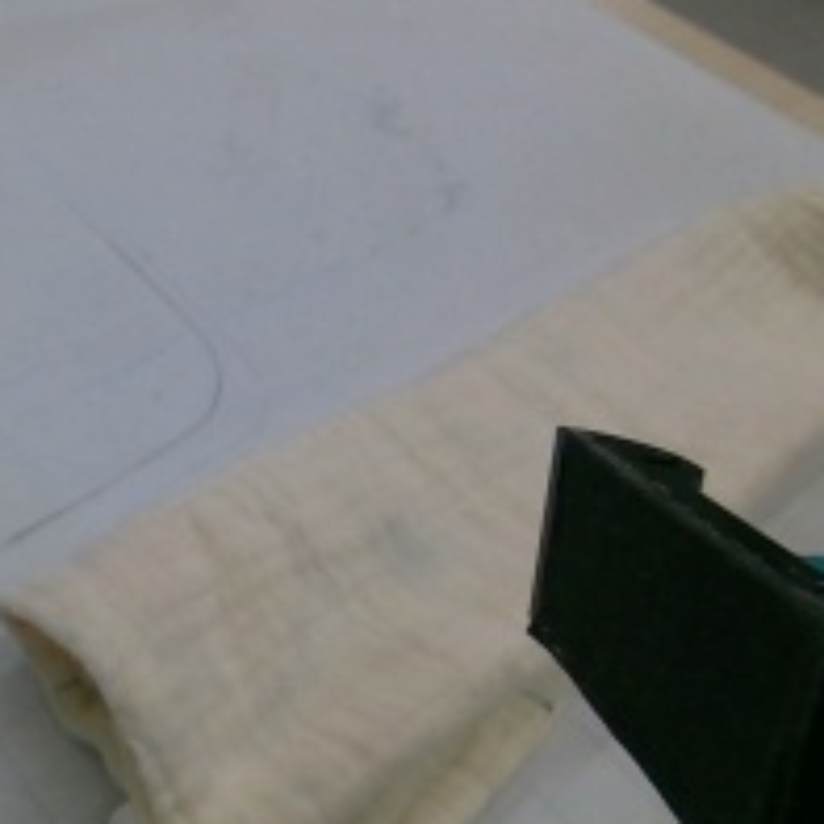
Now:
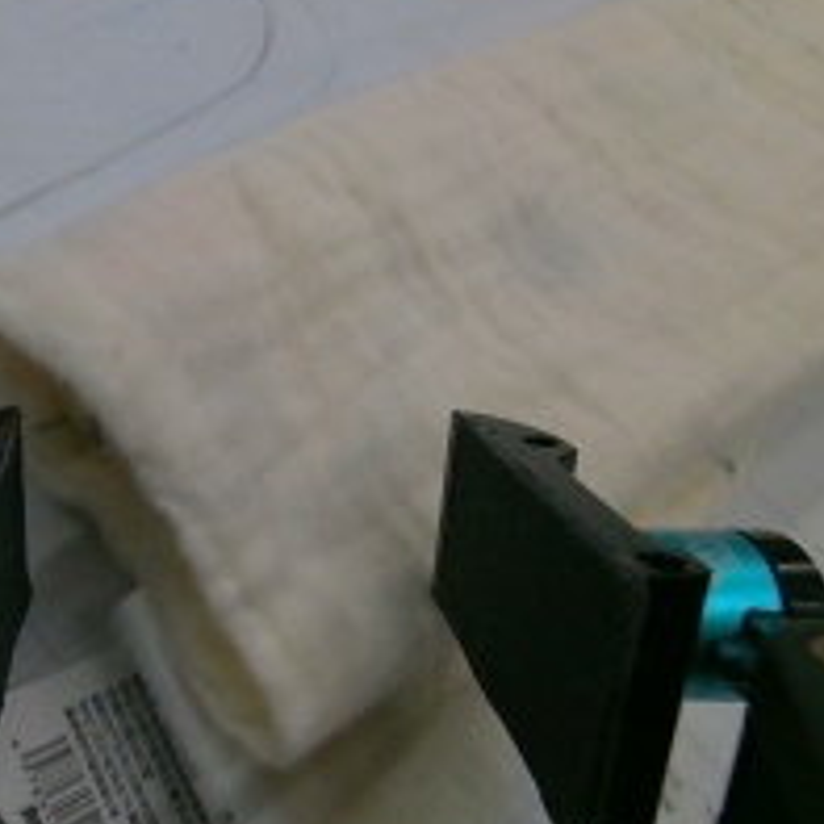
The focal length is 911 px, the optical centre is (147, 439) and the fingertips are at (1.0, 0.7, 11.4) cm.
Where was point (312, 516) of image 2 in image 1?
[238, 744]
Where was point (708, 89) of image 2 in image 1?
[523, 429]
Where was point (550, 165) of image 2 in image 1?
[409, 490]
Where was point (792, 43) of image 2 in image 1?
[585, 391]
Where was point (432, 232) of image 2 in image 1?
[325, 542]
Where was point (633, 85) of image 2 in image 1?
[469, 428]
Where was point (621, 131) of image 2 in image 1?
[459, 463]
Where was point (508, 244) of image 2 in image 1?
[379, 549]
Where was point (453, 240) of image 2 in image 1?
[340, 548]
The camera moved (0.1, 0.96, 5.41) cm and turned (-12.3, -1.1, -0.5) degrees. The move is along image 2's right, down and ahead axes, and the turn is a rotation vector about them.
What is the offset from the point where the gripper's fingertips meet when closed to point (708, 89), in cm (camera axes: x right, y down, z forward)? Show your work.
Same point in image 1: (523, 429)
Lens distortion: small
Corrected for the turn = (523, 429) rotated by (12.3, 1.1, 0.5) degrees = (555, 232)
Parallax in x = 555 - 708 = -153 px
Pixels from centre = 555 - 147 = 408 px
Depth = (focal length * move right - pixels from centre * move ahead) / parallax = (911 * 0.1 - 408 * 5.41) / (-153) = (91.1 - 2207.28) / (-153) = -2116.18 / (-153) = 13.8 cm
Right of the camera ≈ 8.6 cm
Down from the camera ≈ -5.4 cm
From the fingertips = (right, down, depth) - fingertips = (8.6, -5.4, 13.8) - (1.0, 0.7, 11.4) = (7.6, -6.1, 2.4) cm
Would closing now pinch that exact spot? no
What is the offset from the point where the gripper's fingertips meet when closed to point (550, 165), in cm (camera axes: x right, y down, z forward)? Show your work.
Same point in image 1: (409, 490)
Lens distortion: small
Corrected for the turn = (409, 490) rotated by (12.3, 1.1, 0.5) degrees = (431, 295)
Parallax in y = 295 - 165 = 130 px
Pixels from centre = 295 - 439 = -144 px
Depth = (focal length * move down - pixels from centre * move ahead) / parallax = (911 * 0.96 - (-144) * 5.41) / 130 = (874.56 - (-779.04)) / 130 = 1653.6 / 130 = 12.7 cm
Right of the camera = (x - centre x) * depth / focal length = (550 - 147) * 12.7 / 911 = 5.6 cm
Down from the camera = (y - centre y) * depth / focal length = (165 - 439) * 12.7 / 911 = -3.8 cm
From the fingertips = (right, down, depth) - fingertips = (5.6, -3.8, 12.7) - (1.0, 0.7, 11.4) = (4.6, -4.5, 1.3) cm
Would closing now pinch that exact spot? no
